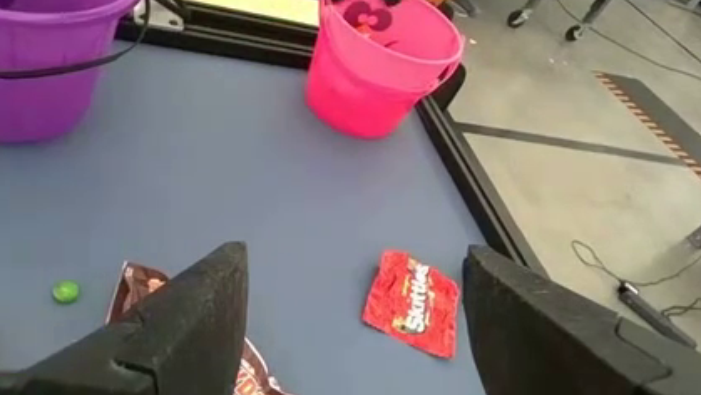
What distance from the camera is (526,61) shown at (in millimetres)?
3262

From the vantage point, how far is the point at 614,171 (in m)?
2.708

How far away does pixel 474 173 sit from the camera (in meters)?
0.584

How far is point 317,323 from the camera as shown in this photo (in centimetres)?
39.1

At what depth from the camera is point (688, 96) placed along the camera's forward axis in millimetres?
3988

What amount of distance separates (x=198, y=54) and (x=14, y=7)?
0.185 m

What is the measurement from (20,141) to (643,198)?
2761mm

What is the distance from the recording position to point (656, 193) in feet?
8.891

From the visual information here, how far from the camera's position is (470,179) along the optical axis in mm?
572

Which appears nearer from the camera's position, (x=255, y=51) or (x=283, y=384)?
(x=283, y=384)

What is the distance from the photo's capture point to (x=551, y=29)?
386.4 centimetres

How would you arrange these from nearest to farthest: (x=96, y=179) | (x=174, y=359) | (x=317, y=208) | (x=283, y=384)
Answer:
(x=174, y=359) → (x=283, y=384) → (x=96, y=179) → (x=317, y=208)

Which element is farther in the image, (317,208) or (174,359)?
(317,208)

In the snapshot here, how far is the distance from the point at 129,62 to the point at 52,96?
0.501 ft

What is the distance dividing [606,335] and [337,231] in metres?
0.393

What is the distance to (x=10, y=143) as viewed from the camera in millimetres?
381

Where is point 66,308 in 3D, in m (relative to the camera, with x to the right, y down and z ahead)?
(-0.174, 0.068, 0.321)

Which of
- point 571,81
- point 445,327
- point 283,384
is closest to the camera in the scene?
point 283,384

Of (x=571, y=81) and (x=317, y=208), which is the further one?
(x=571, y=81)

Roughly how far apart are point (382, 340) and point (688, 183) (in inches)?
120.48

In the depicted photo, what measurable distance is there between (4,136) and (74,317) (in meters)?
0.149

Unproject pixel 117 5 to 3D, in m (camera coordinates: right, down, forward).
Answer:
(-0.150, -0.123, 0.330)

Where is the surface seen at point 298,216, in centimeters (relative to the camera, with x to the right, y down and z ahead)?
(-4.5, 1.6, 45.5)
